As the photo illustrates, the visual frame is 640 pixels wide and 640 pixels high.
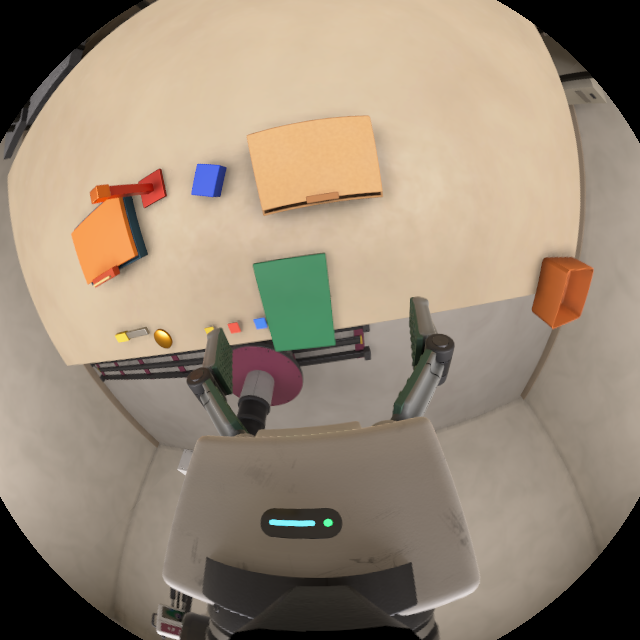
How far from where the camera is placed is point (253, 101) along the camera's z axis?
205 millimetres

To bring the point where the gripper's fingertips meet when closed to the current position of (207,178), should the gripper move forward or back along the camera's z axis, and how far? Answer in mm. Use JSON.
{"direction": "forward", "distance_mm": 85}

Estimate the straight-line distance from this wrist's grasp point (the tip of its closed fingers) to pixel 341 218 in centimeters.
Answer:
22.6

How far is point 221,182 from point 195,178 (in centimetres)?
4.2

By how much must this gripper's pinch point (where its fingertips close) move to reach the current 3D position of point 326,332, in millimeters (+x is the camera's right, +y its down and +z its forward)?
(15, 19, 251)

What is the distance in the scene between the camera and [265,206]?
0.244 meters

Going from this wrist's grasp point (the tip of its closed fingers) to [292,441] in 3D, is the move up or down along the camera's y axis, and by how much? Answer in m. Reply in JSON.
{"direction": "down", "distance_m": 0.030}

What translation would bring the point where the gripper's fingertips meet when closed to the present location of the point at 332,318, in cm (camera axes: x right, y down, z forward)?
(2.6, -0.7, 23.6)

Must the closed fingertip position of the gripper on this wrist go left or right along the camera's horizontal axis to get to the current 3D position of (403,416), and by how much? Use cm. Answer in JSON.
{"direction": "right", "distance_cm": 3.6}

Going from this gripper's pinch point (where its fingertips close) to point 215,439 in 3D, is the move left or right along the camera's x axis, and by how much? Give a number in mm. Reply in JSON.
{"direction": "left", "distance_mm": 30}

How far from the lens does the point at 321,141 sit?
0.202 meters

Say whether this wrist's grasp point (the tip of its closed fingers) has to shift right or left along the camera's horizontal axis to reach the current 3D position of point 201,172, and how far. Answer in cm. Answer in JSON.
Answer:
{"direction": "left", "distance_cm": 16.9}

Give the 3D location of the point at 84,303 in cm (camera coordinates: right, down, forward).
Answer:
(-65.5, -4.6, 35.8)

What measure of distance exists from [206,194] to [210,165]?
0.147 feet

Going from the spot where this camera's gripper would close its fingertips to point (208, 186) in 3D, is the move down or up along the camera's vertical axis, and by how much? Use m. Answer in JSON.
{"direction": "up", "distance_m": 0.198}

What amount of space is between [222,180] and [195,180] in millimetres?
43

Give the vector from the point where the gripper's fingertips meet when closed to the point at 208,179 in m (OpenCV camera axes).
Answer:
(-0.158, -0.208, 0.086)

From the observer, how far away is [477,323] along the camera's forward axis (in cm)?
131.1

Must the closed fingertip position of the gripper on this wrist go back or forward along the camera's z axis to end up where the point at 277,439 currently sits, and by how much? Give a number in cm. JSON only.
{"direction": "back", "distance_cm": 10.1}

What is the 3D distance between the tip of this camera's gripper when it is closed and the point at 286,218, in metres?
0.226
